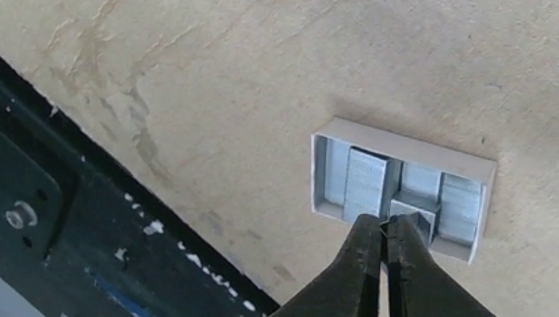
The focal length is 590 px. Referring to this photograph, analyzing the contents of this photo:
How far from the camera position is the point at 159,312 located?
294 millimetres

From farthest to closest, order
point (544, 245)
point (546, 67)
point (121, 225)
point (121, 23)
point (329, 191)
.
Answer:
point (121, 225)
point (121, 23)
point (329, 191)
point (544, 245)
point (546, 67)

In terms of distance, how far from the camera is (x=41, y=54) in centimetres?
25.5

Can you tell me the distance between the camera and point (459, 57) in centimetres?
15.5

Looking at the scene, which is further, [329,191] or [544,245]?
[329,191]

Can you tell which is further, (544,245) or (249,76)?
(249,76)

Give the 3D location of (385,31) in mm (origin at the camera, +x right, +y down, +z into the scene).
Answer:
(30, -36, 164)

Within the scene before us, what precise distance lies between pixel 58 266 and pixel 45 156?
68mm

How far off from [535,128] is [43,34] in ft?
0.622

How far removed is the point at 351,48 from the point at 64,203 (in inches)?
6.54

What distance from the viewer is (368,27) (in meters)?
0.166

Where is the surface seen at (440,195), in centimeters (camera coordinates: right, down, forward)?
(4.8, 1.1, 17.0)

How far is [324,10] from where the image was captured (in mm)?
172

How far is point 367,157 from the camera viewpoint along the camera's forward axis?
0.565 ft

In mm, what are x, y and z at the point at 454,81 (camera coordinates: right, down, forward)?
(49, -21, 159)

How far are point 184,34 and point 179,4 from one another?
10 mm

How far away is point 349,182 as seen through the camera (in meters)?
0.180

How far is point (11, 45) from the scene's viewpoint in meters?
0.262

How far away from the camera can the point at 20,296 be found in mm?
359

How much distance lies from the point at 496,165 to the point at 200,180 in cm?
12.0

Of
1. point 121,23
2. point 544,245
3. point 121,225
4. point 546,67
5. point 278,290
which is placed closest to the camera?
point 546,67

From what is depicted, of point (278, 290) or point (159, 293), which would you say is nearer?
point (278, 290)

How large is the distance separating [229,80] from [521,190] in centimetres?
10.3
